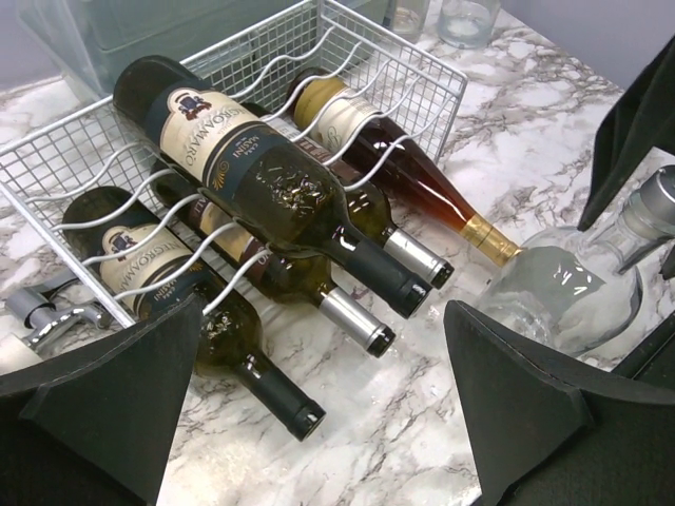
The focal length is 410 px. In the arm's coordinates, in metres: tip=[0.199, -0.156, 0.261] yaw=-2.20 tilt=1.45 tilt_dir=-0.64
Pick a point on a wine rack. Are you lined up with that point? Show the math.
Wine rack: at (239, 67)
Going straight down, the gripper lands at: (314, 424)
Error right in the picture ≈ -0.090 m
Error up in the picture ≈ 0.338 m
Picture right, in the arm's axes = (cos(yaw), sin(yaw)) = (cos(-2.20), sin(-2.20)) = (-0.589, -0.808)
Picture up, in the arm's axes = (-sin(yaw), cos(yaw)) = (0.808, -0.589)
Move = error right × picture right + error up × picture up = -0.090 × (-0.589, -0.808) + 0.338 × (0.808, -0.589) = (0.326, -0.126) m
Target = tip + move = (0.199, -0.156) + (0.326, -0.126) = (0.525, -0.282) m
Distance to move = √(0.326² + (-0.126)²) = 0.350 m
Lined up (within 0.02 m)? 0.350 ≥ 0.02, so no
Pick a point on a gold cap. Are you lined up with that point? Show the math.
Gold cap: at (479, 231)
Going straight down, the gripper lands at: (314, 424)
Error right in the picture ≈ 0.167 m
Error up in the picture ≈ 0.195 m
Picture right, in the arm's axes = (cos(yaw), sin(yaw)) = (cos(-2.20), sin(-2.20)) = (-0.589, -0.808)
Picture up, in the arm's axes = (-sin(yaw), cos(yaw)) = (0.808, -0.589)
Move = error right × picture right + error up × picture up = 0.167 × (-0.589, -0.808) + 0.195 × (0.808, -0.589) = (0.059, -0.250) m
Target = tip + move = (0.199, -0.156) + (0.059, -0.250) = (0.258, -0.406) m
Distance to move = √(0.059² + (-0.250)²) = 0.257 m
Lined up (within 0.02 m)? 0.257 ≥ 0.02, so no
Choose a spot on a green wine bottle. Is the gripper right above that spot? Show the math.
Green wine bottle: at (247, 168)
Going straight down, the gripper lands at: (314, 424)
Error right in the picture ≈ -0.052 m
Error up in the picture ≈ 0.141 m
Picture right, in the arm's axes = (cos(yaw), sin(yaw)) = (cos(-2.20), sin(-2.20)) = (-0.589, -0.808)
Picture up, in the arm's axes = (-sin(yaw), cos(yaw)) = (0.808, -0.589)
Move = error right × picture right + error up × picture up = -0.052 × (-0.589, -0.808) + 0.141 × (0.808, -0.589) = (0.145, -0.041) m
Target = tip + move = (0.199, -0.156) + (0.145, -0.041) = (0.344, -0.197) m
Distance to move = √(0.145² + (-0.041)²) = 0.151 m
Lined up (within 0.02 m)? 0.151 ≥ 0.02, so no
